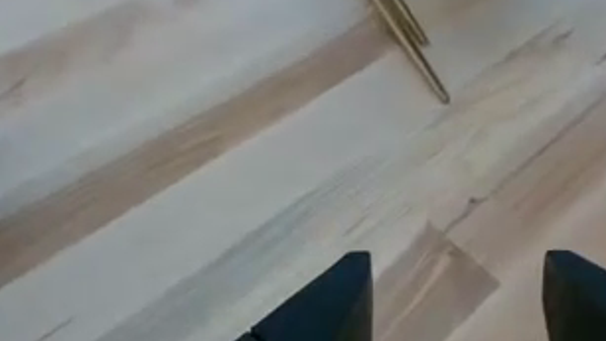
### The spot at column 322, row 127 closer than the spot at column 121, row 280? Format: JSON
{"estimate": false}

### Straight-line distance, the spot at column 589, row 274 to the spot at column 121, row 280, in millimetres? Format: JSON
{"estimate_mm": 211}

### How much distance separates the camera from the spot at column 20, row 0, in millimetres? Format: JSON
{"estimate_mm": 388}

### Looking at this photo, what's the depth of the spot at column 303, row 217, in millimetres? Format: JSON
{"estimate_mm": 281}

